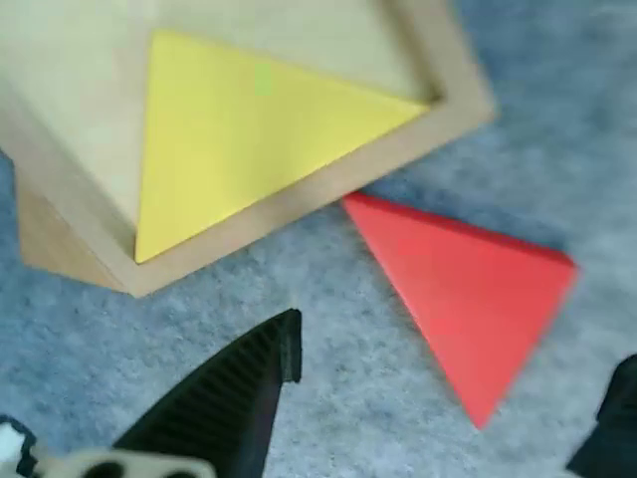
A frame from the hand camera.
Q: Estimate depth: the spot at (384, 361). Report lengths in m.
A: Somewhere near 0.158 metres.
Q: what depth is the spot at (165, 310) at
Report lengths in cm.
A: I'd estimate 15.7 centimetres.
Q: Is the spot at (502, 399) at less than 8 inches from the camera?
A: yes
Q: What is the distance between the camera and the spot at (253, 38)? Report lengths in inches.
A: I'd say 4.6 inches.
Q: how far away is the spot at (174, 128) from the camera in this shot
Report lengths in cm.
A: I'd say 12.0 centimetres.
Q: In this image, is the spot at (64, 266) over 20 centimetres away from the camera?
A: no
